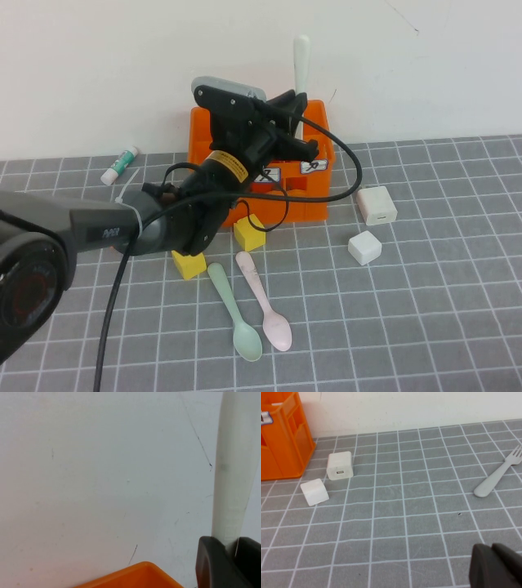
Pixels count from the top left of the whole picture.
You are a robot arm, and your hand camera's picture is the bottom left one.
Q: How far is the holder at (138, 575) located from pixel (146, 405)? No need to be exact.
A: 170 millimeters
Q: Could you figure out which of the holder at (138, 575) and pixel (172, 559) is farther away?
A: pixel (172, 559)
Q: what is distance of pixel (146, 405) to the camera
No need to be exact.
A: 235 millimeters
Q: Is pixel (198, 468) further away from the camera than pixel (66, 468)? Answer yes or no.
A: yes
Q: Compute the depth of pixel (183, 548) in camera coordinates. No need to be exact.
A: 396 millimeters
Q: how far is it pixel (66, 468) to pixel (100, 463)
No need to be exact.
A: 34 millimeters
